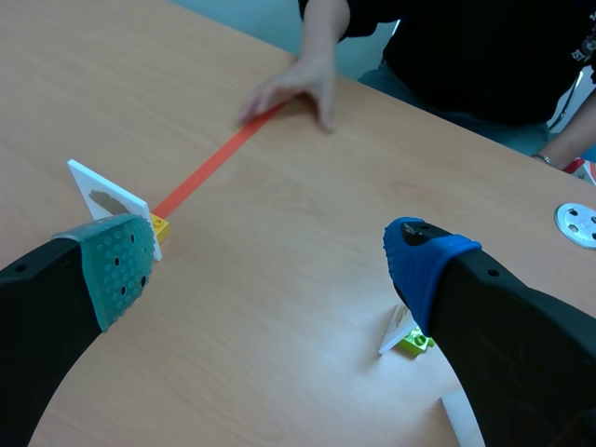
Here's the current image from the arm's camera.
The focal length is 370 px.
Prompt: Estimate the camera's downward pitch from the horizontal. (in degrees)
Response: 55

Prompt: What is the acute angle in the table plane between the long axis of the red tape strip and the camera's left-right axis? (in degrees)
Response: 56

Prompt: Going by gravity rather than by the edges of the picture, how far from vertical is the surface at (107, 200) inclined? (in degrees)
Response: 2

